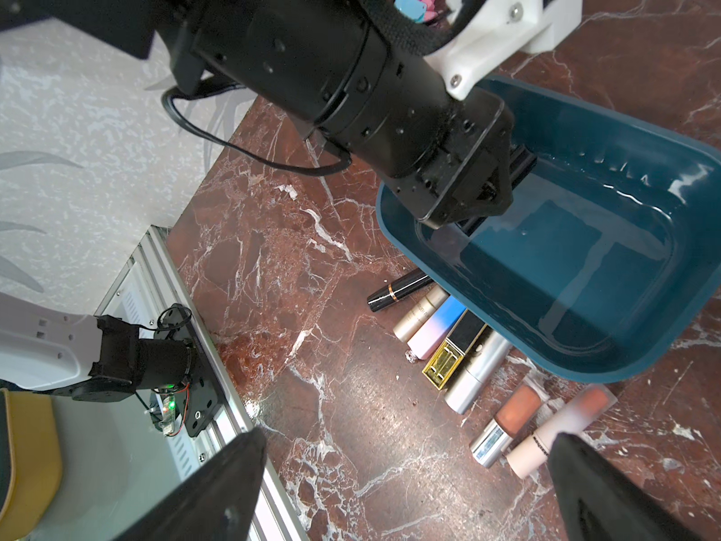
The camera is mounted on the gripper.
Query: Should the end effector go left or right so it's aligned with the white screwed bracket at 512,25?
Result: right
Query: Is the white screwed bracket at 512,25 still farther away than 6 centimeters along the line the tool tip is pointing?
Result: yes
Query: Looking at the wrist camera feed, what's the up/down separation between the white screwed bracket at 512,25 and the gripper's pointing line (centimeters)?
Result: up by 12.4 centimeters
